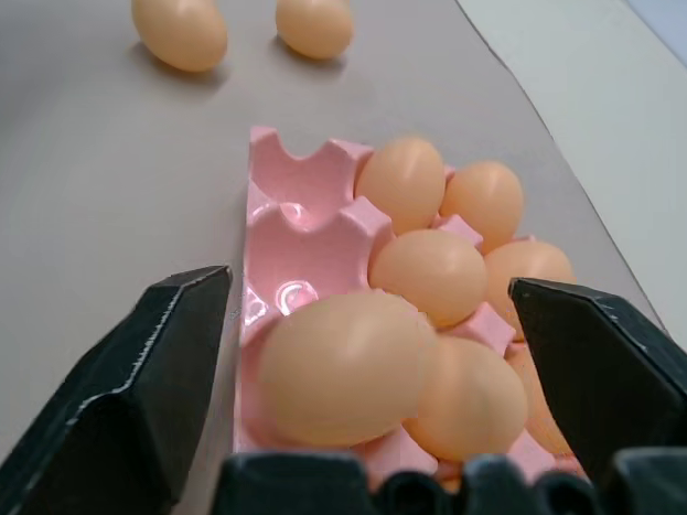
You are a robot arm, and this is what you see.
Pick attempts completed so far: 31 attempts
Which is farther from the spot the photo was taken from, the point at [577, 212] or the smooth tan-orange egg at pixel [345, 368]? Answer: point at [577, 212]
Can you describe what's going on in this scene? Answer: A dark gripper is positioned over a tray that holds several smooth eggs, with a couple of its slots still empty. Two more eggs lie on the pale surface beyond the tray.
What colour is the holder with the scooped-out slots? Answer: Light pink
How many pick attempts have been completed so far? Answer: So far, 31 attempts have been completed.
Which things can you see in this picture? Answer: There are several eggs, a tray with slots, a pale tabletop and the dark jaws of a gripper.
